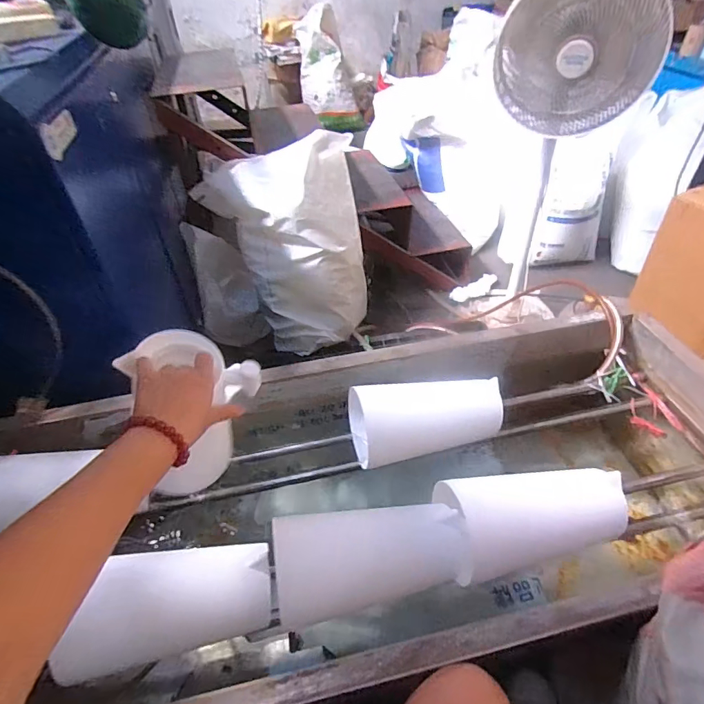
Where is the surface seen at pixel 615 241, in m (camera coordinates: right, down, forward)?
(1.196, -0.503, 2.008)

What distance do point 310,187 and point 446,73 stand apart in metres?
1.059

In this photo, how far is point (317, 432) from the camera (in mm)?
882

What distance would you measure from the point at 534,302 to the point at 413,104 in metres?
0.979

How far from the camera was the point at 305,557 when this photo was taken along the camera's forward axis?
0.547m

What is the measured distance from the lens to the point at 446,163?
5.948 ft

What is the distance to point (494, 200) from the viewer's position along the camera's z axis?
1870 mm

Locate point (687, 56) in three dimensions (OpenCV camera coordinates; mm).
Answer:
(1594, -1403, 2103)

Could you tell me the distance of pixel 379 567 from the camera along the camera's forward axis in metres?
0.575

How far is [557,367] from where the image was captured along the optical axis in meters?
0.874

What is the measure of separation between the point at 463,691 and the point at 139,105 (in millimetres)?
1384

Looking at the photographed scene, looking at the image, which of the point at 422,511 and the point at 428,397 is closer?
the point at 422,511

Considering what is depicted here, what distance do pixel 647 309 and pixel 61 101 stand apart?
1.272m

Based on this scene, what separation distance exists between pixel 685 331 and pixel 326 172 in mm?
959

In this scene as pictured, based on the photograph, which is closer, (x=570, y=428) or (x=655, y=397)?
(x=655, y=397)

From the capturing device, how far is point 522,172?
1.820 metres

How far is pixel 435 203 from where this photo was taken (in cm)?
188.5

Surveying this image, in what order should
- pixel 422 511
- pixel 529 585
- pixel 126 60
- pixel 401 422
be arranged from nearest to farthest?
pixel 422 511
pixel 401 422
pixel 529 585
pixel 126 60

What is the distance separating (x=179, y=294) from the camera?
3.875 ft

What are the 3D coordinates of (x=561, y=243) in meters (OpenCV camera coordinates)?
(0.854, -0.443, 1.802)

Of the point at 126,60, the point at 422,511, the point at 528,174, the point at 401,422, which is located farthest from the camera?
the point at 528,174

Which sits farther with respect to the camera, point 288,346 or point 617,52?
point 288,346

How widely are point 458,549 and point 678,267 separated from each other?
0.855 meters
